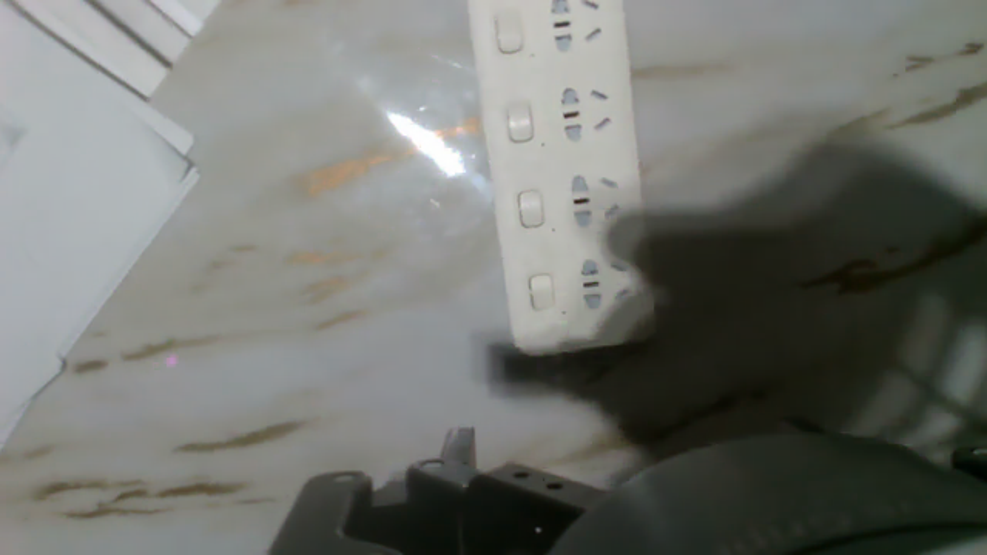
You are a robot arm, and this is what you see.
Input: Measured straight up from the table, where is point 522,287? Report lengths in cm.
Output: 2.7 centimetres.
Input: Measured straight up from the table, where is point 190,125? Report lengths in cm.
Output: 0.0 centimetres.
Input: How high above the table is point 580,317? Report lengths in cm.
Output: 2.9 centimetres.
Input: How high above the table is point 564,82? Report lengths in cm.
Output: 2.9 centimetres.
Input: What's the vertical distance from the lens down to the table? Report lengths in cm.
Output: 37.3 centimetres.
